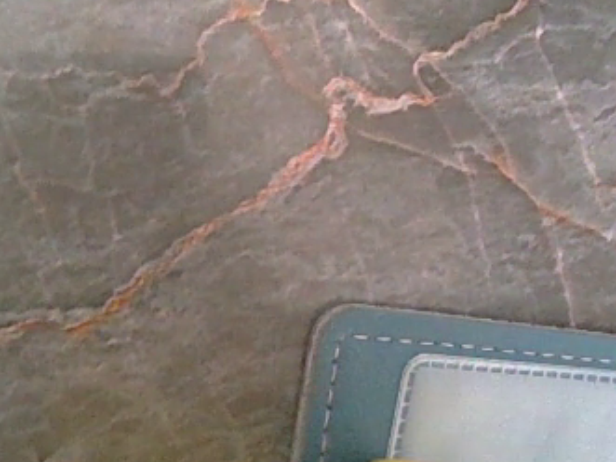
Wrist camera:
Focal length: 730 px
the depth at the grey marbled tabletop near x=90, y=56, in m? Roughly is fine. 0.08m.
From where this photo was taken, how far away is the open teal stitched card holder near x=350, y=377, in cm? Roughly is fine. 9cm.
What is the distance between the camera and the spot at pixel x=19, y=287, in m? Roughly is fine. 0.08m.
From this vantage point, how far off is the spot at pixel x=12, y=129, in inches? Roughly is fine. 3in.
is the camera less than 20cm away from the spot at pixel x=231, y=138 Yes.
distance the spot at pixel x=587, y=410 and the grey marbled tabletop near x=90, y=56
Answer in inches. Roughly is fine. 3in.
